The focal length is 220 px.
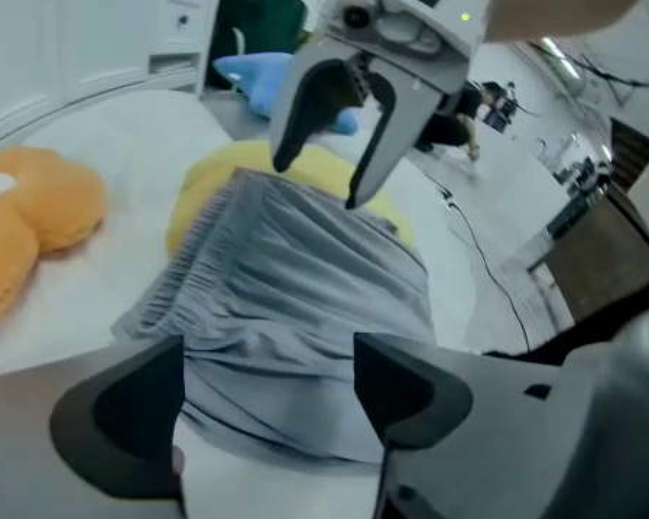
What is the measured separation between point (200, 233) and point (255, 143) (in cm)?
20.5

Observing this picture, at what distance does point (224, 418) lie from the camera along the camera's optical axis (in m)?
0.102

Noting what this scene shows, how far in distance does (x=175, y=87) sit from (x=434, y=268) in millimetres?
944

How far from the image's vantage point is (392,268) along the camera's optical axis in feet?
0.748

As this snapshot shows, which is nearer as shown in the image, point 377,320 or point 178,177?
point 377,320

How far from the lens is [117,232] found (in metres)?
0.170

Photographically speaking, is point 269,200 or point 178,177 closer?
point 269,200

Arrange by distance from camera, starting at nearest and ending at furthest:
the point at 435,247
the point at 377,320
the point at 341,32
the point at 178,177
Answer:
the point at 341,32 < the point at 377,320 < the point at 178,177 < the point at 435,247

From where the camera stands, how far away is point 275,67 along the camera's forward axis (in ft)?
1.135

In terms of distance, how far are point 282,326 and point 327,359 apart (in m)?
0.039

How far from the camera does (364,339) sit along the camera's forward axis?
0.084 metres

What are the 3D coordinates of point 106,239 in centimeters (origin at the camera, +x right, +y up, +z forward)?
(-22.6, 1.5, 15.8)

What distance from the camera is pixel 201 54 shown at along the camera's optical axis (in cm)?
52.2

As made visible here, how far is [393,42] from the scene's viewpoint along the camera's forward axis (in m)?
0.097

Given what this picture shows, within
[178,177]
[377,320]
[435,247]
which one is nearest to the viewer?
[377,320]

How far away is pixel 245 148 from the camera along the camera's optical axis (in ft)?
0.904

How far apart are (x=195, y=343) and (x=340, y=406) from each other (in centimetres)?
10.3

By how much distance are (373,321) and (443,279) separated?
212 millimetres

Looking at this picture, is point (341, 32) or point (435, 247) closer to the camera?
point (341, 32)

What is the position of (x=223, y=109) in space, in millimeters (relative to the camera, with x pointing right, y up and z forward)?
(-219, 341, 386)

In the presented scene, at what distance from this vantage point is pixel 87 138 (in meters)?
0.195

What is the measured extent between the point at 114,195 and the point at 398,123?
322 millimetres

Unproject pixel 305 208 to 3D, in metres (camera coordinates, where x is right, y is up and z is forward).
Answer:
(-0.017, 0.049, 0.206)
